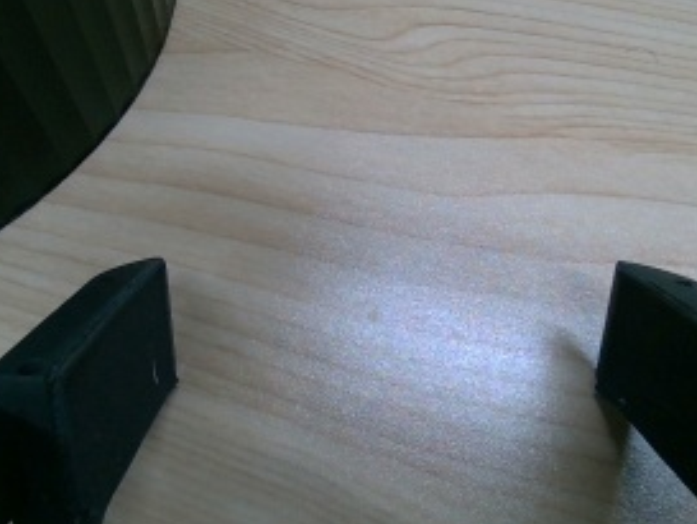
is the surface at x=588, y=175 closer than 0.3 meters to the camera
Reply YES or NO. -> YES
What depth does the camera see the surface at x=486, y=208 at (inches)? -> ~4.7 inches
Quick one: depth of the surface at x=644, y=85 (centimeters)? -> ~13.7 centimeters
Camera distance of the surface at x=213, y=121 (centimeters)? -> ~12.9 centimeters
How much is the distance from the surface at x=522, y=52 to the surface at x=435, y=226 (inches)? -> ~2.3 inches
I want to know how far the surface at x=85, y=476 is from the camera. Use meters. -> ~0.063 meters
